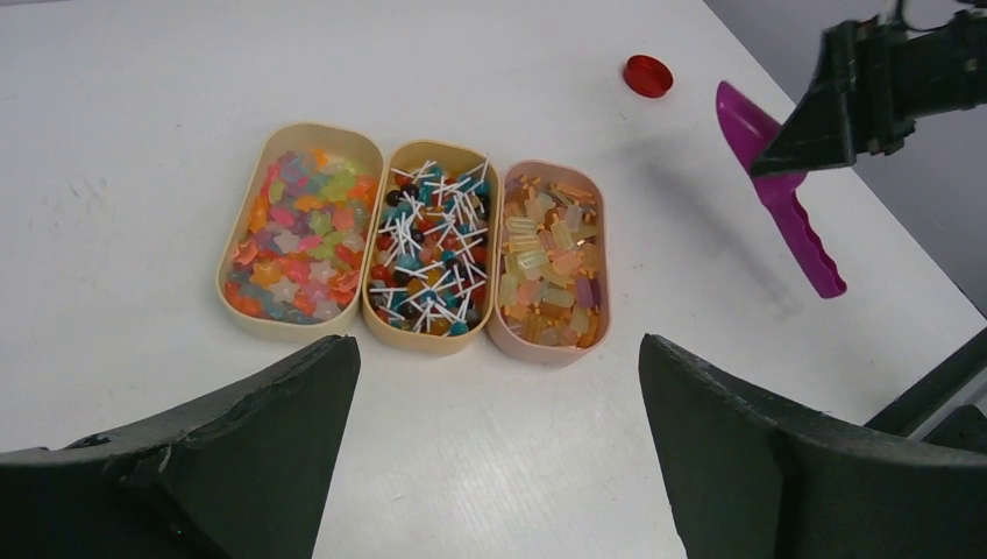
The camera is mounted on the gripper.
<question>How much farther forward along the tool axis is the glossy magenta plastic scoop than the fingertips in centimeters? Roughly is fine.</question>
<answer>30 centimeters</answer>
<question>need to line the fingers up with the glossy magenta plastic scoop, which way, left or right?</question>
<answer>right</answer>
